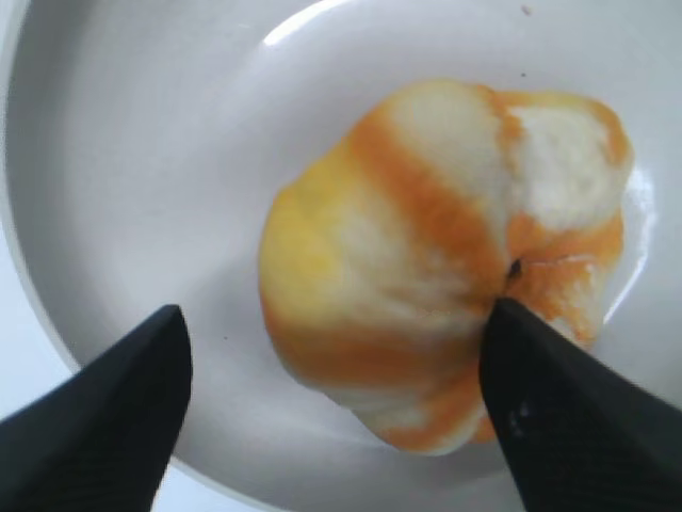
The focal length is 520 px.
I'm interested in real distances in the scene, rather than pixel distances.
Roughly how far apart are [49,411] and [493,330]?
83 millimetres

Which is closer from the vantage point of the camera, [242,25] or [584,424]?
[584,424]

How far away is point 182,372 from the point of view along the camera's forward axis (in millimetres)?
115

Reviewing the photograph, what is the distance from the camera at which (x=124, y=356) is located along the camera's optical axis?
93mm

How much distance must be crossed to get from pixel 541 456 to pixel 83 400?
0.077 metres

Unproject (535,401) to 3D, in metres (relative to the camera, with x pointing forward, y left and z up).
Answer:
(0.094, -0.034, -0.030)

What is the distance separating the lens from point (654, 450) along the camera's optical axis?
0.214ft

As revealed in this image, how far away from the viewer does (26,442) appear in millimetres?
70

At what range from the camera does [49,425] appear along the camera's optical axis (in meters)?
0.074

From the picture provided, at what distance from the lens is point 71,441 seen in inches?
2.78

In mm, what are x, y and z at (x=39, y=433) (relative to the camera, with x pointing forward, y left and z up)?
(72, 41, -27)

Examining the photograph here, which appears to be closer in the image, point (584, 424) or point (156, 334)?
point (584, 424)

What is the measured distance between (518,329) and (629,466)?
0.127ft

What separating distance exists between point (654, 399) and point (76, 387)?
0.090m

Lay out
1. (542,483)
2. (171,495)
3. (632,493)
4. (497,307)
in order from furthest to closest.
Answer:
(171,495), (497,307), (542,483), (632,493)

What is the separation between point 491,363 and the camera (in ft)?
0.376

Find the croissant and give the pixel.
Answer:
(443, 256)

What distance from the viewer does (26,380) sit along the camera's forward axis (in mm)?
177
